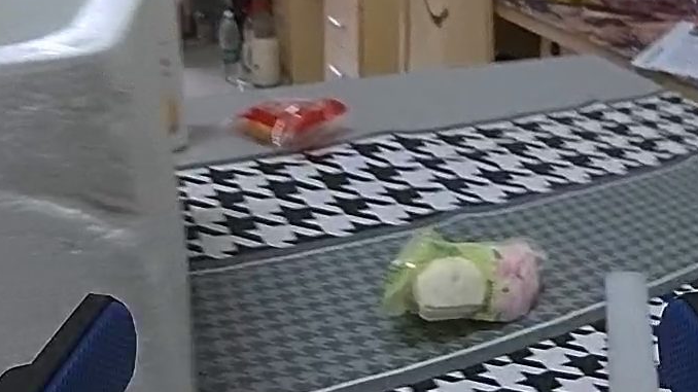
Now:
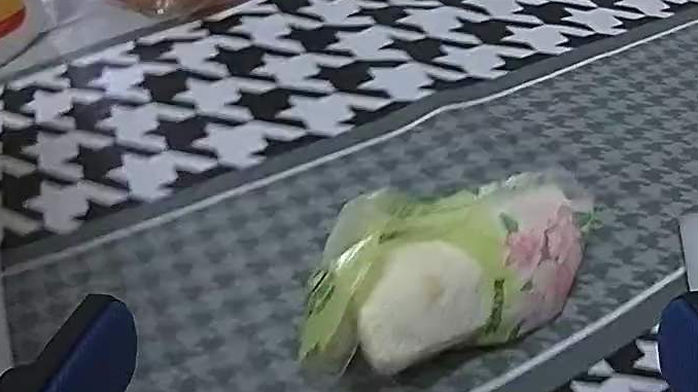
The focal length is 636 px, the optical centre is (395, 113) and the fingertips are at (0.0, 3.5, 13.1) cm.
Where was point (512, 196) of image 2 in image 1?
[500, 244]
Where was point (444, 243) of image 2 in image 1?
[461, 258]
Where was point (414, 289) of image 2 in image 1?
[444, 274]
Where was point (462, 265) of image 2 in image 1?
[470, 268]
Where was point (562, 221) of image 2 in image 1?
[528, 260]
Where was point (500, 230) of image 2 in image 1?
[492, 257]
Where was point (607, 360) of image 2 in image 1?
[552, 339]
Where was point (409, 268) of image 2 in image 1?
[442, 263]
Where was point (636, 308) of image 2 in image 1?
[574, 318]
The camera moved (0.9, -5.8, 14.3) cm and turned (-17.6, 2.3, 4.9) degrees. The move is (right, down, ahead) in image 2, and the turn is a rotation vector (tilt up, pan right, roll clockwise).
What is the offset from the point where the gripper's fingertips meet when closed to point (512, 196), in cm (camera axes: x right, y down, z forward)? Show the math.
In image 1: (500, 244)
Lens distortion: small
Without the rotation = (500, 244) rotated by (17.6, -2.3, -4.9) degrees = (475, 38)
Parallax in y = 38 − 196 = -158 px
Pixels from centre = 38 − 113 = -75 px
Depth = (focal length × move down − pixels from centre × move ahead) / parallax = (636 × (-5.8) − (-75) × 14.3) / (-158) = (-3688.8 − (-1072.5)) / (-158) = -2616.3 / (-158) = 16.6 cm
Right of the camera = (x − centre x) × depth / focal length = (512 − 395) × 16.6 / 636 = 3.1 cm
Down from the camera = (y − centre y) × depth / focal length = (196 − 113) × 16.6 / 636 = 2.2 cm
From the fingertips = (right, down, depth) − fingertips = (3.1, 2.2, 16.6) − (0.0, 3.5, 13.1) = (3.1, -1.3, 3.5) cm
Between the fingers? no
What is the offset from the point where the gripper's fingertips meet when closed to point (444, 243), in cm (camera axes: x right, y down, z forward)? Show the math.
In image 1: (461, 258)
Lens distortion: small
Without the rotation = (461, 258) rotated by (17.6, -2.3, -4.9) degrees = (438, 55)
Parallax in y = 55 − 243 = -188 px
Pixels from centre = 55 − 113 = -58 px
Depth = (focal length × move down − pixels from centre × move ahead) / parallax = (636 × (-5.8) − (-58) × 14.3) / (-188) = (-3688.8 − (-829.4)) / (-188) = -2859.4 / (-188) = 15.2 cm
Right of the camera = (x − centre x) × depth / focal length = (444 − 395) × 15.2 / 636 = 1.2 cm
Down from the camera = (y − centre y) × depth / focal length = (243 − 113) × 15.2 / 636 = 3.1 cm
From the fingertips = (right, down, depth) − fingertips = (1.2, 3.1, 15.2) − (0.0, 3.5, 13.1) = (1.2, -0.4, 2.1) cm
Between the fingers? no
